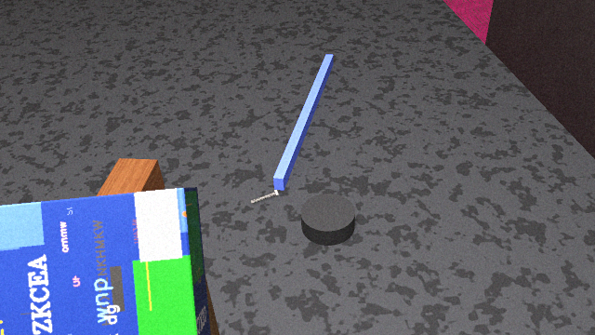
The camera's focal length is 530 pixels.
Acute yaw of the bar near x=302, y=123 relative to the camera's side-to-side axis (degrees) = 76
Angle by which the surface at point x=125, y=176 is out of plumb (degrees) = 90
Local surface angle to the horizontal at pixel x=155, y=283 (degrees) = 50
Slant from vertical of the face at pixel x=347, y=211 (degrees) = 90
